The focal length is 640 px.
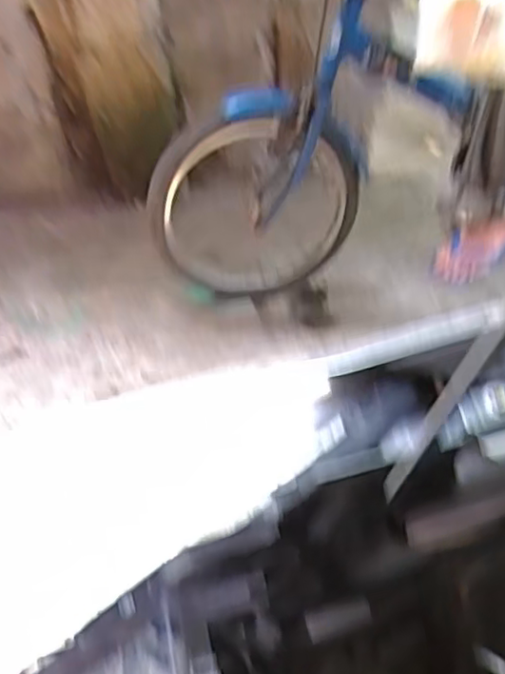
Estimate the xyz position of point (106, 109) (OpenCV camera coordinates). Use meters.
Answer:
(-0.350, -0.528, 1.844)

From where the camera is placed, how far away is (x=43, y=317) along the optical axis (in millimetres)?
1720

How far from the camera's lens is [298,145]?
1478mm

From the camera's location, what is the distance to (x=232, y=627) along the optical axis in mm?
394

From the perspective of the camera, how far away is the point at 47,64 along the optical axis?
6.057ft

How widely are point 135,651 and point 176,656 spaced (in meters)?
0.02

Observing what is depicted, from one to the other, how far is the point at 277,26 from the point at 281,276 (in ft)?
1.97

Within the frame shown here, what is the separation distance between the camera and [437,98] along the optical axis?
56.68 inches

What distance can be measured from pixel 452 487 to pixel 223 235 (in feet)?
5.43

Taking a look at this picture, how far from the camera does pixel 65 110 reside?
75.01 inches

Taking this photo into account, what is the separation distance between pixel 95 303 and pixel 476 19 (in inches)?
42.80

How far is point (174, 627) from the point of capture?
0.33 meters

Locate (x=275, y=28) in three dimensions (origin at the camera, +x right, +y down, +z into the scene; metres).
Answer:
(0.074, -0.729, 1.842)

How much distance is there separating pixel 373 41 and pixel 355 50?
0.04 m

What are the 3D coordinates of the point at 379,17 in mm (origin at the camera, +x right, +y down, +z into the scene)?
(318, -723, 1733)

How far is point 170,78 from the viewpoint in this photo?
6.104 feet

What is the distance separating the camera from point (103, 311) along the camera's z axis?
1753 mm

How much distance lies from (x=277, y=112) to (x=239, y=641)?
1203 millimetres
